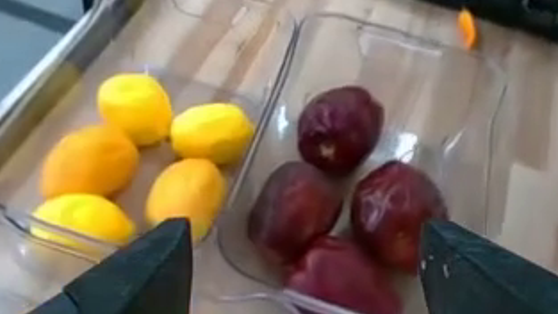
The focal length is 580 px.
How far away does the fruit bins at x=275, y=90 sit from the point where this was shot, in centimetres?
49.5 centimetres.
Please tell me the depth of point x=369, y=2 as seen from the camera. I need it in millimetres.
670 millimetres.
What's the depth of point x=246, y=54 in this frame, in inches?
23.3 inches.
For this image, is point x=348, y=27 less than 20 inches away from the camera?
Nope.
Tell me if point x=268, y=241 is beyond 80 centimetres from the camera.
Nope.
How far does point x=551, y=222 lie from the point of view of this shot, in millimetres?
509 millimetres.
